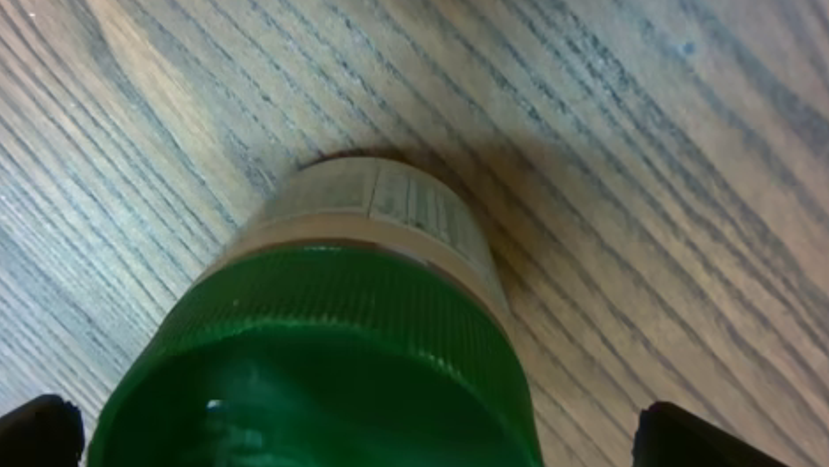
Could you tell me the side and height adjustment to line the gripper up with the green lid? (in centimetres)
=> left by 0.6 cm, then up by 1.8 cm
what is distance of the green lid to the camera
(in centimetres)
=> 7.3 cm
